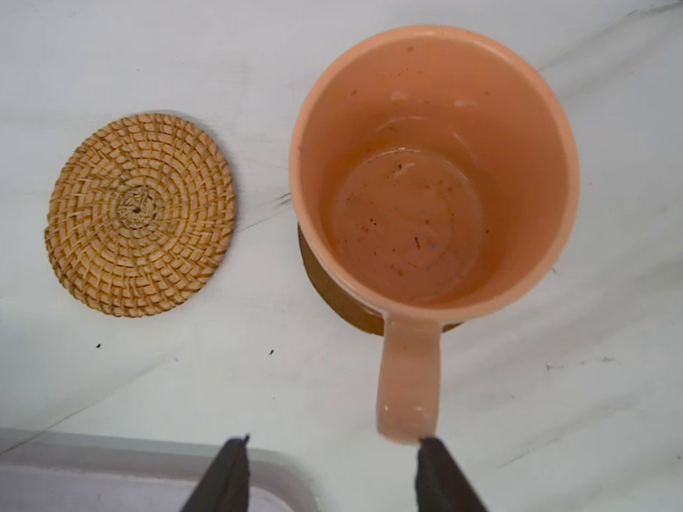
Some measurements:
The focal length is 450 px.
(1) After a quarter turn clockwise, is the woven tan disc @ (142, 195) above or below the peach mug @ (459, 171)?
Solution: Above
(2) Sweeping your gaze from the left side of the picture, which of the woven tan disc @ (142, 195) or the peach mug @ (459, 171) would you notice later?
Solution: The peach mug
